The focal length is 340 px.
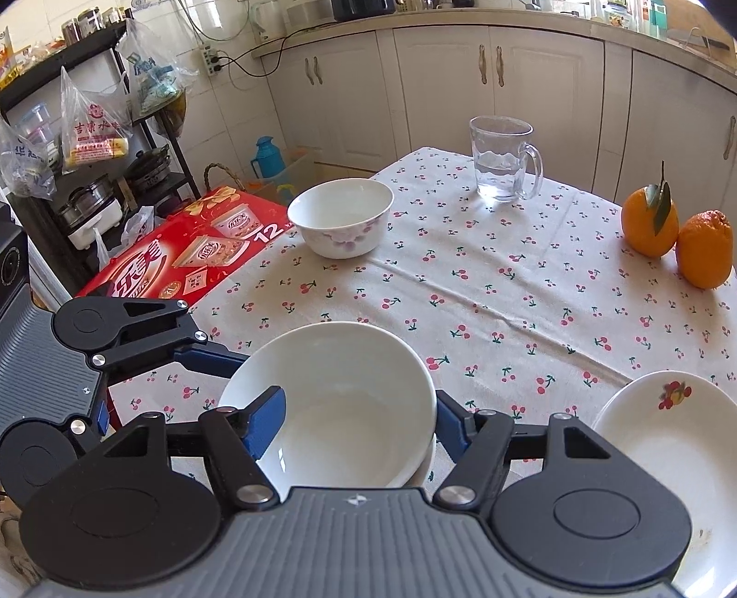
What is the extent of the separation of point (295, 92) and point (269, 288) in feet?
5.077

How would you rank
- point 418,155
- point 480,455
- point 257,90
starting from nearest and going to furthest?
point 480,455 < point 418,155 < point 257,90

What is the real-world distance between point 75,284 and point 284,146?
4.332ft

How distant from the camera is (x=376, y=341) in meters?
0.163

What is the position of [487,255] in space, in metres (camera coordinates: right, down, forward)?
(0.130, -0.060, 0.323)

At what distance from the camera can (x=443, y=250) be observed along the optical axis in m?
0.342

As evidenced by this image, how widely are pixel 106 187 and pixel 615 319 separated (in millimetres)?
1408

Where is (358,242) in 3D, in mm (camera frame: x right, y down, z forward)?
(1, -71, 324)

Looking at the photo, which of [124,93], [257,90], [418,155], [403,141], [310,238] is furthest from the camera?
[257,90]

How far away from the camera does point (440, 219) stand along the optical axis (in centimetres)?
38.1

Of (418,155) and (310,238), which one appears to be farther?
(418,155)

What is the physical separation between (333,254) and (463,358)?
0.540 ft

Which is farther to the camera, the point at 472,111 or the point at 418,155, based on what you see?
the point at 472,111

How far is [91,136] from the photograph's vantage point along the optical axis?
74.6cm

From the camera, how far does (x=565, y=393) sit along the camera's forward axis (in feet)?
0.705

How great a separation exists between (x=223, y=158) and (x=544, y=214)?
5.323 ft

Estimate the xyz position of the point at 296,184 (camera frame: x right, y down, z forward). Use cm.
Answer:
(-29.8, -64.7, 158.6)

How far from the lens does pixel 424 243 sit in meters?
0.355

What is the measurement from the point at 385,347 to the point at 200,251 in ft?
1.412

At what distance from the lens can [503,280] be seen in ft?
0.981

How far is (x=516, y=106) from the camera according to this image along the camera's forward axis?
865 mm

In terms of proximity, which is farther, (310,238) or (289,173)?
(289,173)

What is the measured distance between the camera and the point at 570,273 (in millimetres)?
292
